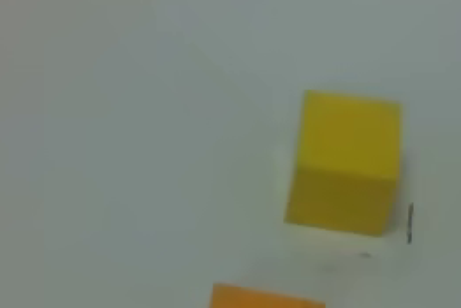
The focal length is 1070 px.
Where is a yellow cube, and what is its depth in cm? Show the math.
Location: (349, 148)
Edges: (336, 230), (357, 98)
Size in pixels = sqrt((357 - 336)**2 + (230 - 98)**2) = 134 px
Actual size ~ 5.4 cm
Distance from the camera = focal length * actual size / size in pixels = 1070 * 5.4 / 134 = 43.1 cm
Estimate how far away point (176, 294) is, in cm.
41.0
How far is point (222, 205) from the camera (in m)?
0.440
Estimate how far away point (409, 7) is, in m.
0.530
